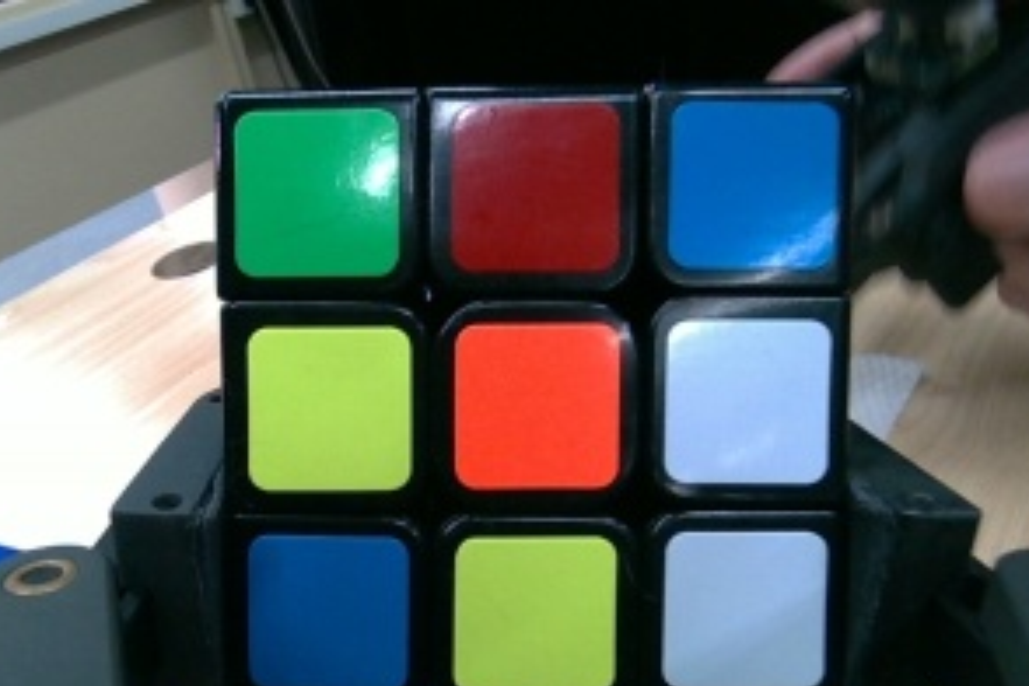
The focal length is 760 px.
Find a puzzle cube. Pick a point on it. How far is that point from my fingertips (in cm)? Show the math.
Where the fingertips would meet: at (490, 433), depth ≈ 11.2 cm
Puzzle cube: at (537, 397), depth ≈ 7.8 cm
Forward = object depth - fingertip depth = 7.8 - 11.2 = -3.4 cm
Right of the fingertips ≈ 0.2 cm
Down from the fingertips ≈ -0.4 cm
Straight-line distance = √(forward² + right² + down²) = √((-3.4)² + 0.2² + (-0.4)²) = 3.4 cm
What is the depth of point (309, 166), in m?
0.078
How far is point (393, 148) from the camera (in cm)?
7.7
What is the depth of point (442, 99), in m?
0.076
